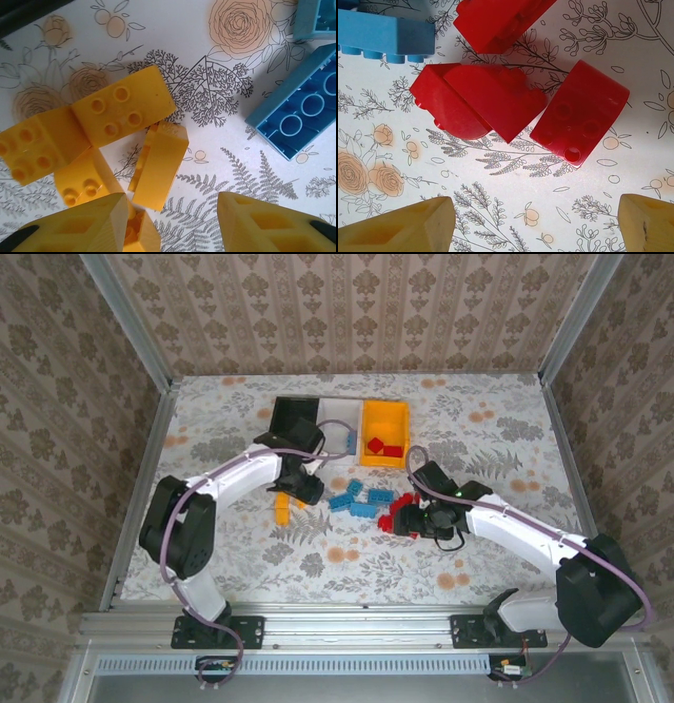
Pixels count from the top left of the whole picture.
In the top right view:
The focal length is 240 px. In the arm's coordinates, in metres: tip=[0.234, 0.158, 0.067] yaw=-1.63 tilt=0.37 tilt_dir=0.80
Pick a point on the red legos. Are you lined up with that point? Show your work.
Red legos: pixel (581, 112)
Spot straight below the gripper: (561, 154)
Gap right in the image ≈ 0.013 m
Gap up in the image ≈ 0.031 m
Image right, in the arm's axes = (cos(yaw), sin(yaw)) = (cos(-1.63), sin(-1.63)) = (-0.059, -0.998)
Image up, in the arm's axes = (-sin(yaw), cos(yaw)) = (0.998, -0.059)
Move = gap right × image right + gap up × image up = 0.013 × (-0.059, -0.998) + 0.031 × (0.998, -0.059) = (0.030, -0.015) m
Goal = tip + move = (0.234, 0.158) + (0.030, -0.015) = (0.264, 0.143) m
Length of the move = √(0.030² + (-0.015)²) = 0.034 m
Lined up (within 0.02 m)? 0.034 ≥ 0.02, so no
